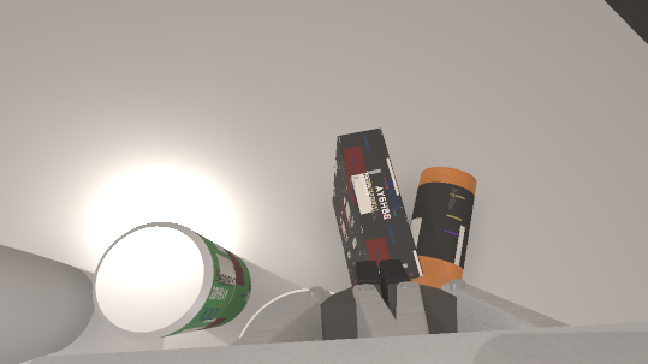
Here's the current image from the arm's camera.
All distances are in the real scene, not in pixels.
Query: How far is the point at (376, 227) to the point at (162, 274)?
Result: 12.4 cm
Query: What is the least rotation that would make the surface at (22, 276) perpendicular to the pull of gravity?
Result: 87°
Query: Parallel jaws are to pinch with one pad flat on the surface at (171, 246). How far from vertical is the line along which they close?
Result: 0°
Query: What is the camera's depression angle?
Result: 71°
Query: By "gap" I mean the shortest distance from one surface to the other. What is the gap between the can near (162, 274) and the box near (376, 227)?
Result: 8.6 cm
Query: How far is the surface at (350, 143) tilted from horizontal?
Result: 0°
